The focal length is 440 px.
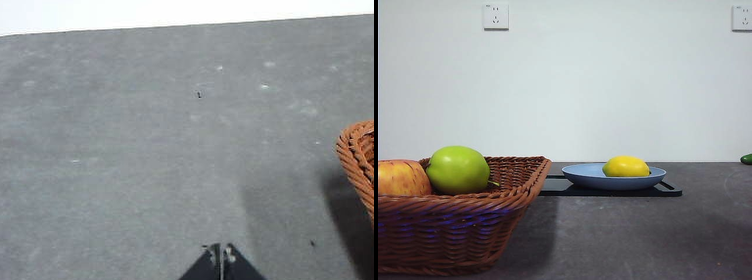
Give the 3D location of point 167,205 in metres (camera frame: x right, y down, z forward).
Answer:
(-0.015, 0.049, 0.335)

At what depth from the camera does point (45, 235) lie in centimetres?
31.6

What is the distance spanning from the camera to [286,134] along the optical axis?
1.351ft

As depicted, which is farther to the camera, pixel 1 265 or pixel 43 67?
pixel 43 67

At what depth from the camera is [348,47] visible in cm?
59.4

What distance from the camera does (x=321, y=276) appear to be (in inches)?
10.34

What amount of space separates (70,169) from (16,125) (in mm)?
111

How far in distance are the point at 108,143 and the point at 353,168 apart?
0.239 metres

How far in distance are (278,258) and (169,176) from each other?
0.124 metres

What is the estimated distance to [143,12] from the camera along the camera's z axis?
71.3cm

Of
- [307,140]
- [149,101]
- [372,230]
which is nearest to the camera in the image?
[372,230]

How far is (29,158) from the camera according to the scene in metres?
0.407

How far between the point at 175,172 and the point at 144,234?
0.075 meters

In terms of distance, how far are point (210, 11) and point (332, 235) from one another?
50.1 cm

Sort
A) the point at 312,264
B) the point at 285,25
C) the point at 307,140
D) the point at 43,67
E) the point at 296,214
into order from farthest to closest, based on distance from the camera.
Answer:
1. the point at 285,25
2. the point at 43,67
3. the point at 307,140
4. the point at 296,214
5. the point at 312,264

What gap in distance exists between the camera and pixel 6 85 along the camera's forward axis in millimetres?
553

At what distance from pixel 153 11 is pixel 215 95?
0.909 ft

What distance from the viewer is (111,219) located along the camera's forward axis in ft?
1.067

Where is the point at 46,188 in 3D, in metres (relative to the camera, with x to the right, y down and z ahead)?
(-0.112, 0.039, 0.364)

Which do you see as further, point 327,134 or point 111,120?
point 111,120

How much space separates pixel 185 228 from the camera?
31.0 centimetres

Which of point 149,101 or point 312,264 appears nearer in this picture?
point 312,264

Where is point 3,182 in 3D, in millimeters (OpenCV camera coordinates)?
(-150, 35, 377)
